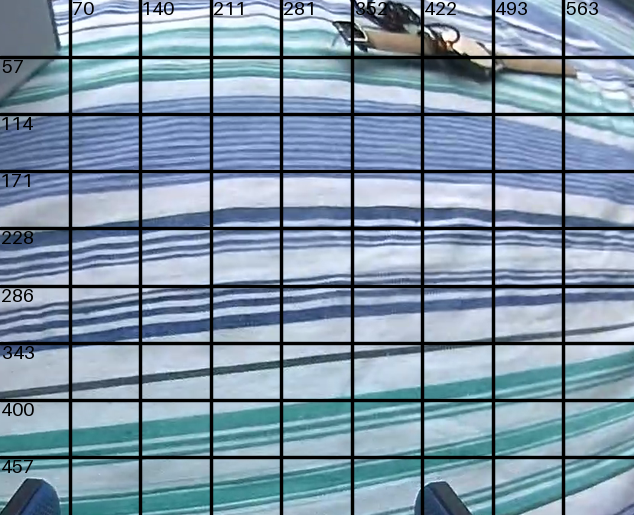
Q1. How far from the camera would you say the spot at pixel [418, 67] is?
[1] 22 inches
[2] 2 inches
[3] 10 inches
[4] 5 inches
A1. [3]

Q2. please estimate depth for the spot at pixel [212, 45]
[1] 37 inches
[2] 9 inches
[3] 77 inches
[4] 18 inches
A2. [2]

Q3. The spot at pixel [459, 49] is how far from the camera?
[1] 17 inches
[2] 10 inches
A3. [2]

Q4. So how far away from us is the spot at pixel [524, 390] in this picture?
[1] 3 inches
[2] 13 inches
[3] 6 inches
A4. [3]

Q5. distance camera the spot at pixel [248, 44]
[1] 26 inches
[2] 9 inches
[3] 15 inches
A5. [2]

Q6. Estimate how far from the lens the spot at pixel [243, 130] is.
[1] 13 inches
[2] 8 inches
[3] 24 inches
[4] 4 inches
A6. [2]

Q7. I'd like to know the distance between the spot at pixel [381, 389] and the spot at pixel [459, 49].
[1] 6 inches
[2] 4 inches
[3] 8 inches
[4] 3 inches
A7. [3]

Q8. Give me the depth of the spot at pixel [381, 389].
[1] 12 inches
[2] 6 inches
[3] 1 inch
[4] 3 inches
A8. [2]

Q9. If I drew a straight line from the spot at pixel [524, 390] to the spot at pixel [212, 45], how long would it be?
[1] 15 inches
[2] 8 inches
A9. [2]

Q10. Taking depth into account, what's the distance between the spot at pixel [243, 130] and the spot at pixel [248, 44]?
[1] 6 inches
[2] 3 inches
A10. [2]

